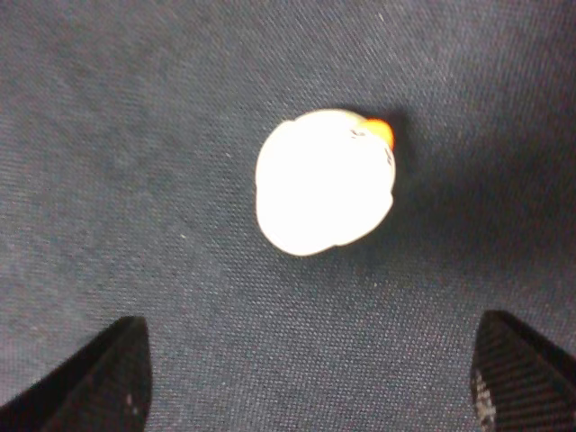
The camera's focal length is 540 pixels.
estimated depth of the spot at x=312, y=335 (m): 0.214
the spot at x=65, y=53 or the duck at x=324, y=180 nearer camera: duck at x=324, y=180
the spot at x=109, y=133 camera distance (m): 0.192
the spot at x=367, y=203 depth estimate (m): 0.160
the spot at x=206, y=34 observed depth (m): 0.184
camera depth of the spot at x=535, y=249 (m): 0.204
